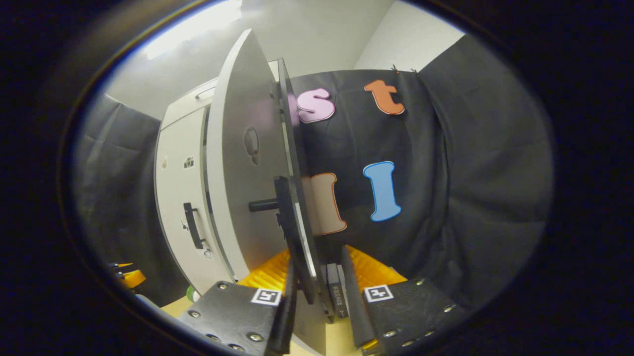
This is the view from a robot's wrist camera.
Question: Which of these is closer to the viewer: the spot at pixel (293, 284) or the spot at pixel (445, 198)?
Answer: The spot at pixel (293, 284).

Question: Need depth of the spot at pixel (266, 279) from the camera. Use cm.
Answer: 8.4 centimetres.

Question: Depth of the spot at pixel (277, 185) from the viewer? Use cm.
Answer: 10.8 centimetres.

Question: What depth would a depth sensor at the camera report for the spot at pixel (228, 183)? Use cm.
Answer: 9.6 centimetres.

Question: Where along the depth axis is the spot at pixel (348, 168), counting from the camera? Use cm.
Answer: 71.5 centimetres.

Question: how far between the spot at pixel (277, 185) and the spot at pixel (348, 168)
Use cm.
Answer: 63.3 centimetres.

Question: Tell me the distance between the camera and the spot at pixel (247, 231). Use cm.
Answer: 10.6 centimetres.

